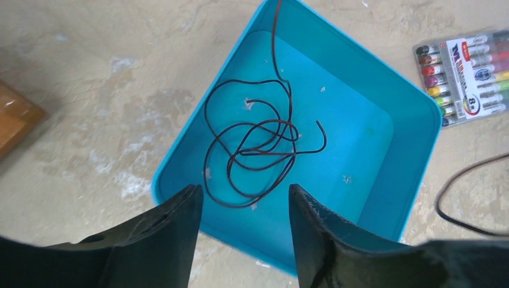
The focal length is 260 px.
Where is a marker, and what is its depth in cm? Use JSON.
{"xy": [435, 80], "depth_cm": 28.8}
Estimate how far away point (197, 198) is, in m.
0.134
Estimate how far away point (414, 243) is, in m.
0.272
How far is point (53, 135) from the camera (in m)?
0.196
